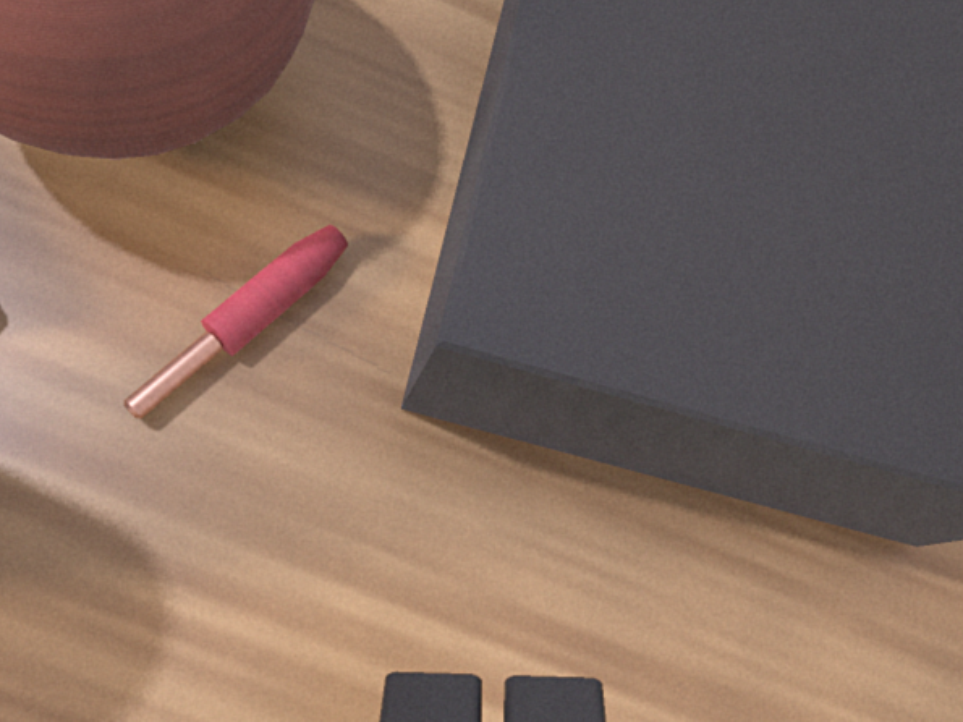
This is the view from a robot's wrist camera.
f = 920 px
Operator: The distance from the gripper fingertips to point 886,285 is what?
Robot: 8.6cm
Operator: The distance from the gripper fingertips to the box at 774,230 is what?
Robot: 8.0cm
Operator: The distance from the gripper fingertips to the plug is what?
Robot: 7.4cm
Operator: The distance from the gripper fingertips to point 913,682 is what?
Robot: 9.6cm
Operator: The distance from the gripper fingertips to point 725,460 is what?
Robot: 5.8cm
